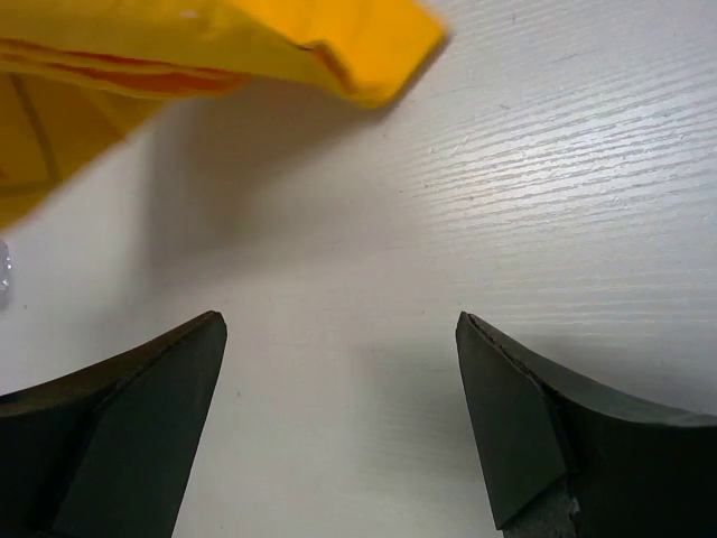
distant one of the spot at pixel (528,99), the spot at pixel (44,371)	the spot at pixel (44,371)
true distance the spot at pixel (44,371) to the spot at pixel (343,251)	401 millimetres
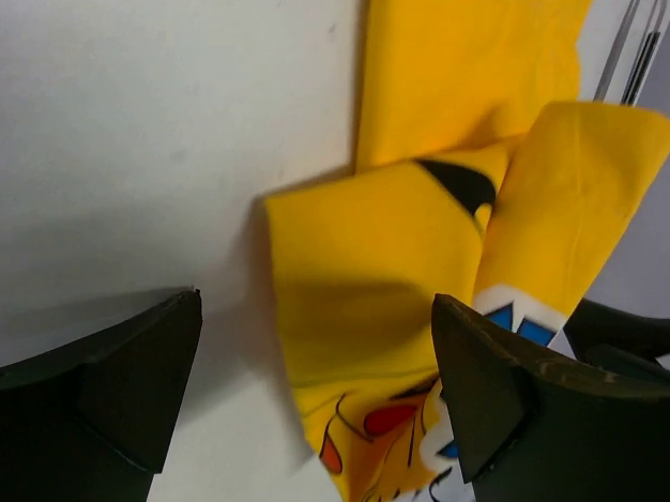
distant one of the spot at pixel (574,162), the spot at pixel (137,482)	the spot at pixel (574,162)
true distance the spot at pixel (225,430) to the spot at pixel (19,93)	156 millimetres
